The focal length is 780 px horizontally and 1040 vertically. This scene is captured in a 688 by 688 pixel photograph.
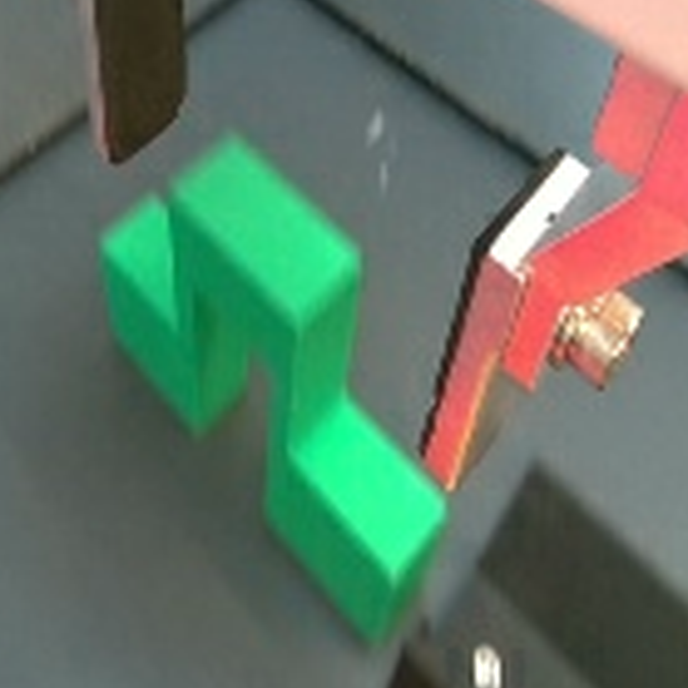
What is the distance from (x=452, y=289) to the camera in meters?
0.387

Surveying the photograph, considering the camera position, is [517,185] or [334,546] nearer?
[334,546]

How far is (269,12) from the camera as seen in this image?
18.95 inches

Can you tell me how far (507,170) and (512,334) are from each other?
335mm

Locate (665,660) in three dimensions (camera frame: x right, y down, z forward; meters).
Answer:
(0.110, 0.083, 0.280)

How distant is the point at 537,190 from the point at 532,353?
0.054 ft

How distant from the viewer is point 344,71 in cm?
46.0

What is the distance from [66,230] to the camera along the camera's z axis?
0.377m

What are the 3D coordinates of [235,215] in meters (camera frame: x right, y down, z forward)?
(-0.036, -0.031, 0.253)

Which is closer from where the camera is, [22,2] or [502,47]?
[22,2]

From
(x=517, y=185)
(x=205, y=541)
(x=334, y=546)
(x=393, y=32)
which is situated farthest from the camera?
(x=393, y=32)

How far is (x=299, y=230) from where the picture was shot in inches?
9.96

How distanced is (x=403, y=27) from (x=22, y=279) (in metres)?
0.239

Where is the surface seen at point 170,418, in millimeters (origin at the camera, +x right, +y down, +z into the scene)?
(-76, 24, 331)

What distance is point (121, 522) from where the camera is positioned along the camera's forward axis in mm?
304

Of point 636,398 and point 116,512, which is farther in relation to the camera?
point 636,398

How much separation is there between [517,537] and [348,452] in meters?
0.071

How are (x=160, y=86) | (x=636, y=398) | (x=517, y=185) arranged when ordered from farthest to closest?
(x=517, y=185), (x=636, y=398), (x=160, y=86)

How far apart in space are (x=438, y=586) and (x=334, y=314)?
10.5 centimetres

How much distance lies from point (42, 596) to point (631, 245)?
25.4 centimetres

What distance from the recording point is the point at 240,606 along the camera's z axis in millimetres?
293

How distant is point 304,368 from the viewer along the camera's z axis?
0.252m

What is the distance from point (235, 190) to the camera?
259mm
